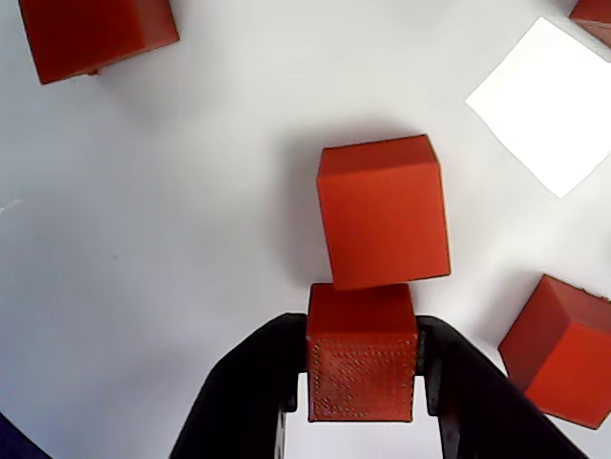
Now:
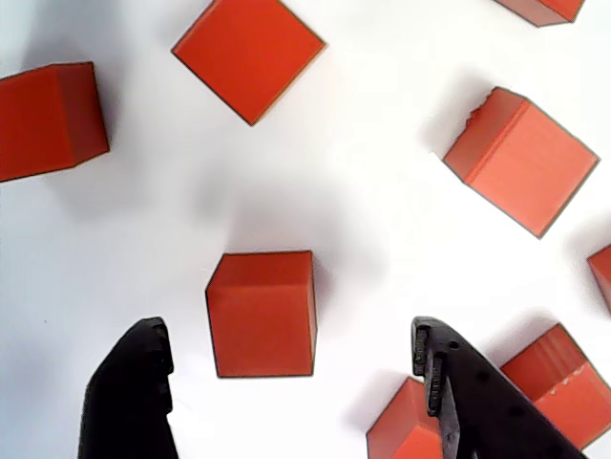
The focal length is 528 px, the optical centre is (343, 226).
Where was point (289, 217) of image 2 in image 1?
[404, 102]
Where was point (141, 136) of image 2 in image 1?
[219, 25]
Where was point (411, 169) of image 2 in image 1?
[529, 46]
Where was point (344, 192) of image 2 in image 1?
[462, 71]
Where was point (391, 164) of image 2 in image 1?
[509, 40]
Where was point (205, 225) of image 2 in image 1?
[305, 118]
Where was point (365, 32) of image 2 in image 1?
out of view
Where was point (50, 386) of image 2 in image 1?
[110, 350]
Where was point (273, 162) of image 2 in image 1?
[381, 40]
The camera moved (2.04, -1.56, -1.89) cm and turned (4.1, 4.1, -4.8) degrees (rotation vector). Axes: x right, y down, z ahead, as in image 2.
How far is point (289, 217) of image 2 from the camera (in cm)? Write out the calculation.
Same point in image 1: (404, 102)
Lens distortion: small
Corrected for the turn = (404, 102) rotated by (-4.1, -4.1, 4.8) degrees = (374, 146)
Shift in x = 374 - 289 = 85 px
Pixels from centre = 374 - 343 = 31 px
Depth = (focal length × move right - pixels from centre × move ahead) / shift = (528 × 2.04 - 31 × (-1.89)) / 85 = (1077.12 - (-58.59)) / 85 = 1135.71 / 85 = 13.4 cm
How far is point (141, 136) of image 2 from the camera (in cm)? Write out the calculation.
Same point in image 1: (219, 25)
Lens distortion: too large to triangulate
Depth by eye ≈ 12.4 cm
